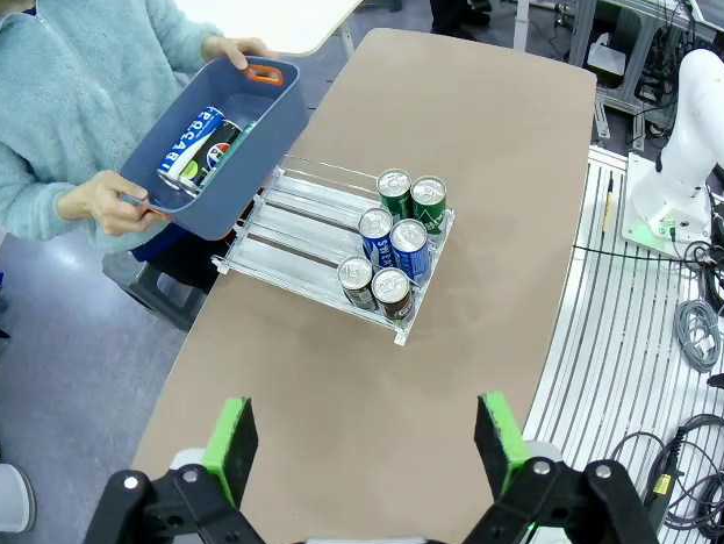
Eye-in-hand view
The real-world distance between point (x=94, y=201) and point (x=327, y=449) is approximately 505 mm.
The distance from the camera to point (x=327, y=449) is 613 mm.
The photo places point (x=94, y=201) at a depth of 494 mm.
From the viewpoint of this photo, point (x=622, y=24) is 1657 mm away.
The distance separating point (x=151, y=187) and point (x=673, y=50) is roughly 2266 mm.
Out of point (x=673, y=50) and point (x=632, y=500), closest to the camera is point (x=632, y=500).
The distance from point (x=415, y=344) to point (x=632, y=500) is 586 mm.
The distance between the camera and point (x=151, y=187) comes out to 596 mm.
